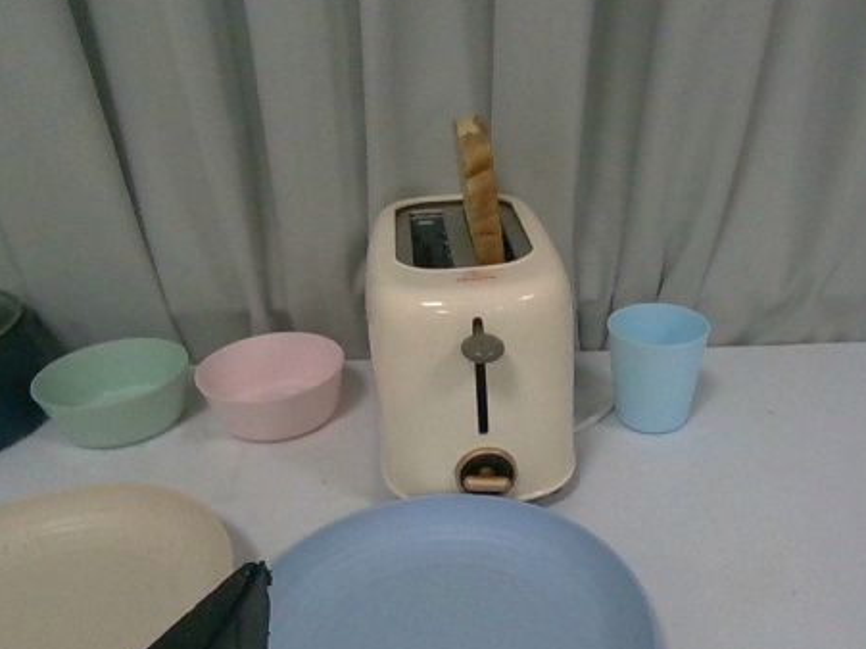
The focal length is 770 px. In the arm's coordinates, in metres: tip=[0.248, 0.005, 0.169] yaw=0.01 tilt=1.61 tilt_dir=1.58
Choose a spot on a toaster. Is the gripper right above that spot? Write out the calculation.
Toaster: at (469, 336)
Spot straight below the gripper: below the image
Error right in the image: about -0.025 m
Error up in the image: about 0.334 m
Image right, in the arm's axes = (cos(yaw), sin(yaw)) = (cos(0.01), sin(0.01)) = (1.000, 0.010)
Image up, in the arm's axes = (-sin(yaw), cos(yaw)) = (-0.010, 1.000)
Move = error right * image right + error up * image up = -0.025 * (1.000, 0.010) + 0.334 * (-0.010, 1.000) = (-0.028, 0.334) m
New position = tip + move = (0.248, 0.005) + (-0.028, 0.334) = (0.220, 0.339) m
Length of the move = sqrt((-0.028)^2 + 0.334^2) = 0.335 m
Lined up (within 0.02 m)? 0.335 >= 0.02, so no
